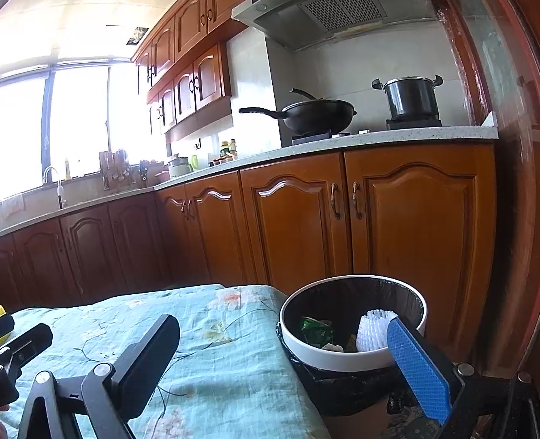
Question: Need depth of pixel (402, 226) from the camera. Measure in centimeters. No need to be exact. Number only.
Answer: 67

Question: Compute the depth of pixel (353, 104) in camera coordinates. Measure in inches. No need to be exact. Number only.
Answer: 48

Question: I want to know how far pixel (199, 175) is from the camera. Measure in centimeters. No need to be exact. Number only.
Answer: 125

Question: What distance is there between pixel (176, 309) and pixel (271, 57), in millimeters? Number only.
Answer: 1343

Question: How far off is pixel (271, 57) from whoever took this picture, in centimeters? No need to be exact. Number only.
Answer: 120

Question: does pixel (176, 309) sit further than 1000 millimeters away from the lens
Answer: No

